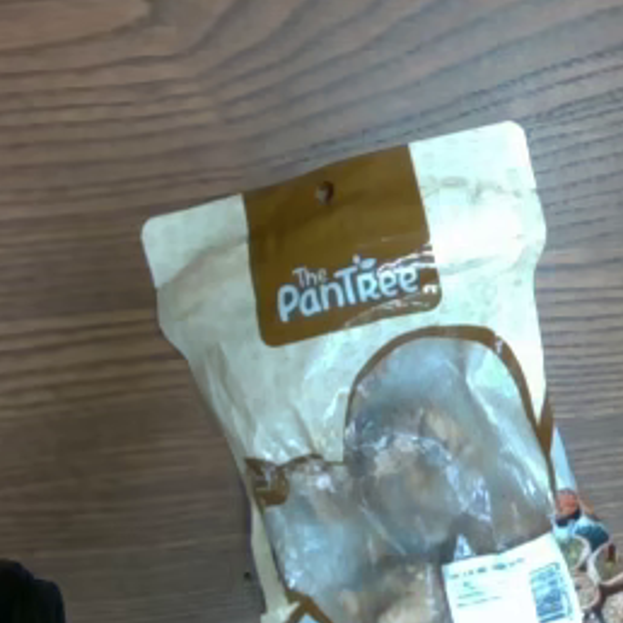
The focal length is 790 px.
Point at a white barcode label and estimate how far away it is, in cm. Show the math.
Location: (513, 607)
Endpoints: (452, 610), (568, 579)
Size in pixels = √((568 − 452)² + (610 − 579)²) = 120 px
Physical size ≈ 4.7 cm
Depth = focal length × physical size ÷ size in pixels = 790 × 4.7 ÷ 120 = 30.9 cm
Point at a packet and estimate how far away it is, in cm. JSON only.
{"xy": [348, 310], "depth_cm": 29.1}
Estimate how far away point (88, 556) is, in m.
0.322
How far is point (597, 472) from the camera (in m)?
0.342
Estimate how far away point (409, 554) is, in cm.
30.5
